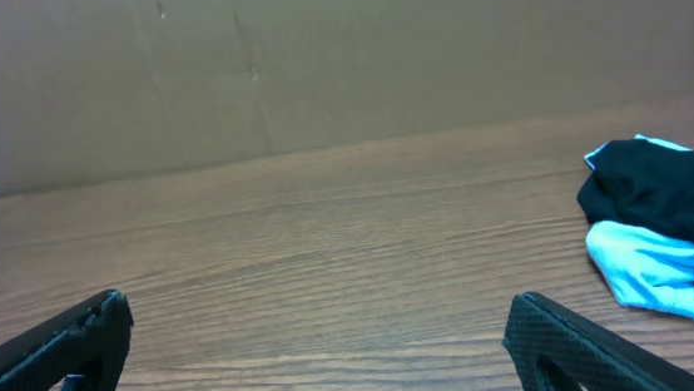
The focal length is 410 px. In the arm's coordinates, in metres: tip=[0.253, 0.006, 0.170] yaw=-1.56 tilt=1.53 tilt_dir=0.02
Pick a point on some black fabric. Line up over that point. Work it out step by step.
Black fabric: at (652, 188)
Where the gripper would land: below the picture
Gap right in the picture ~ 0.255 m
Gap up in the picture ~ 0.222 m
Picture right, in the arm's axes = (cos(yaw), sin(yaw)) = (cos(-1.56), sin(-1.56)) = (0.011, -1.000)
Picture up, in the arm's axes = (-sin(yaw), cos(yaw)) = (1.000, 0.011)
Move = gap right * picture right + gap up * picture up = 0.255 * (0.011, -1.000) + 0.222 * (1.000, 0.011) = (0.225, -0.253) m
New position = tip + move = (0.253, 0.006) + (0.225, -0.253) = (0.478, -0.247) m
Length of the move = sqrt(0.225**2 + (-0.253)**2) = 0.339 m
Lined up to begin with (within 0.02 m)? 0.339 >= 0.02, so no
